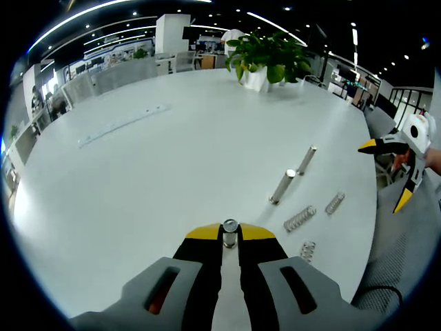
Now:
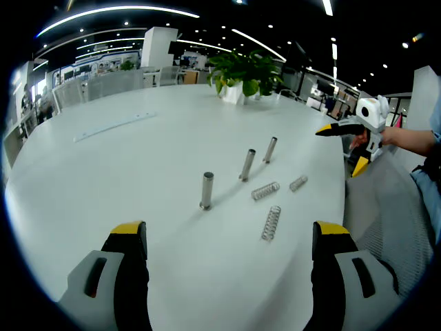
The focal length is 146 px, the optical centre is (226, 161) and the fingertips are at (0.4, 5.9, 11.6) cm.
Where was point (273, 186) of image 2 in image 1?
[308, 212]
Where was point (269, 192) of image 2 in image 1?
[304, 219]
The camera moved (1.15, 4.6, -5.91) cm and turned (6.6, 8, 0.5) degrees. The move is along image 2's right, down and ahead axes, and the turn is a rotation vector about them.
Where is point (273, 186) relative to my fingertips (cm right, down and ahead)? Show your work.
Same point in image 1: (308, 212)
Lens distortion: too large to triangulate
Depth ≈ 23.1 cm
Right of the camera ≈ 7.7 cm
Down from the camera ≈ 4.2 cm
Offset = (right, down, depth) − fingertips = (7.7, 4.2, 23.1) − (0.4, 5.9, 11.6) = (7.3, -1.7, 11.5) cm
If I closed now, would that point be between the fingertips? no
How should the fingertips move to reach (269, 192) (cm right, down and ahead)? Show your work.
Same point in image 1: (304, 219)
Lens distortion: too large to triangulate
Depth ≈ 22.6 cm
Right of the camera ≈ 7.0 cm
Down from the camera ≈ 5.1 cm
Offset = (right, down, depth) − fingertips = (7.0, 5.1, 22.6) − (0.4, 5.9, 11.6) = (6.6, -0.8, 11.0) cm
If I closed now, would that point be between the fingertips? no
